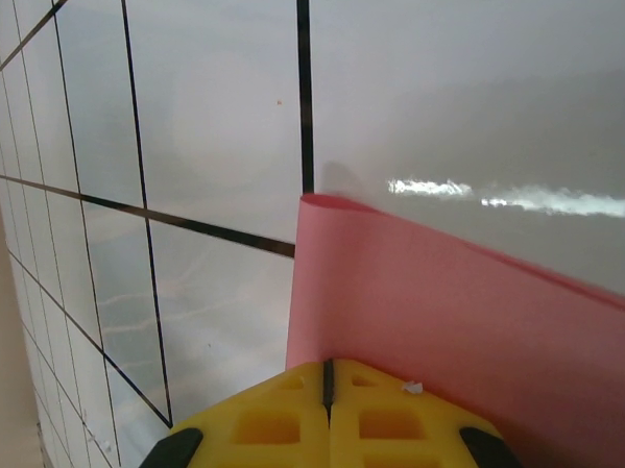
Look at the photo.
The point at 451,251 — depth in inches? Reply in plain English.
About 2.7 inches.
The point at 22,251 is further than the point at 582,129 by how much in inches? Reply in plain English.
Just about 16.0 inches.
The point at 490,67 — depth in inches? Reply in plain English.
About 2.4 inches.
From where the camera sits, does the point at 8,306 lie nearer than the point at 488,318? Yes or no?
no
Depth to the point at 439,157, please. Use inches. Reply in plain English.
I'd say 2.7 inches.
